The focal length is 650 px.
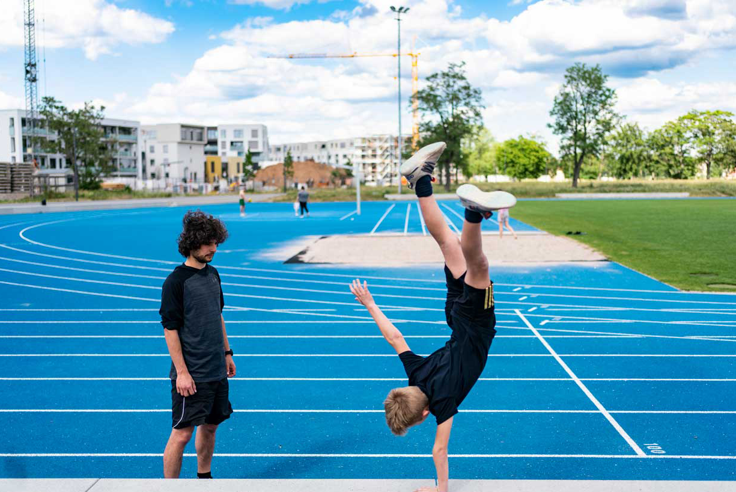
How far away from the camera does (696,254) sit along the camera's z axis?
17.2 m

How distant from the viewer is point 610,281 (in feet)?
42.7

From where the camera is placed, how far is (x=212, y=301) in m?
4.16

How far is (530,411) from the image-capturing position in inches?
237

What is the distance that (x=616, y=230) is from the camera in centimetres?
2481

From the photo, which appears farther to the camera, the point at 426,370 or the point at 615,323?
the point at 615,323

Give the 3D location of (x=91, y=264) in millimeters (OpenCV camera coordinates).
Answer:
(-7115, 486, 16904)

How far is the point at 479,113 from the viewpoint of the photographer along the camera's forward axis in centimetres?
7269

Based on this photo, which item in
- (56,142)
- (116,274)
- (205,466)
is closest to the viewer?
(205,466)

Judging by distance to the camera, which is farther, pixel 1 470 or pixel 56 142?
pixel 56 142

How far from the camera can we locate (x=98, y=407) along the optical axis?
6.31 meters

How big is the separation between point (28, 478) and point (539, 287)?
32.9ft

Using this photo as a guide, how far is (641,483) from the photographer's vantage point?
11.8ft

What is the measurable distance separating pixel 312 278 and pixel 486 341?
1054 centimetres

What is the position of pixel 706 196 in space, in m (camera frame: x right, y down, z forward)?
(32.75, -4.80, 62.27)

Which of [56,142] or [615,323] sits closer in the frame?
[615,323]

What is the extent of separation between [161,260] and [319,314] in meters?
8.79

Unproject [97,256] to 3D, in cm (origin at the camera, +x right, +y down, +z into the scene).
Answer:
(-769, 30, 1868)

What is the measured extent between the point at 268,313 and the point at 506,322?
12.4 ft

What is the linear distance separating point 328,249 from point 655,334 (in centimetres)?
1139

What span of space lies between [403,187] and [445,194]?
12.6 metres

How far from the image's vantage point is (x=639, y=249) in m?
18.6

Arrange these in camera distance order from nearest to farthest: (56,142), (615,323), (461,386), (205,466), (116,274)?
(461,386) → (205,466) → (615,323) → (116,274) → (56,142)
